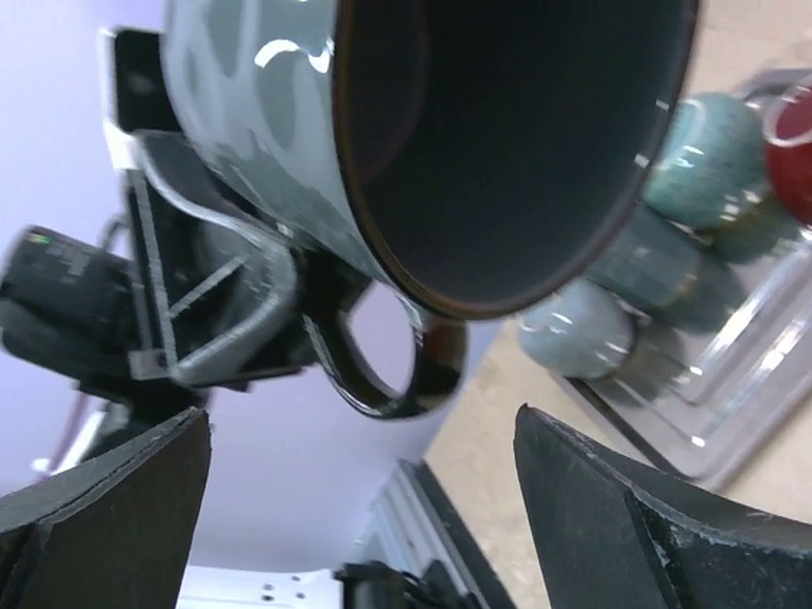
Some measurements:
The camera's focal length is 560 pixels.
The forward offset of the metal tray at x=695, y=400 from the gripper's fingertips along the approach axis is 0.18 m.
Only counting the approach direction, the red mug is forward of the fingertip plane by 0.29 m.
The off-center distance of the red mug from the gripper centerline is 0.29 m to the right.
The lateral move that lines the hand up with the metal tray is 0.27 m to the right.
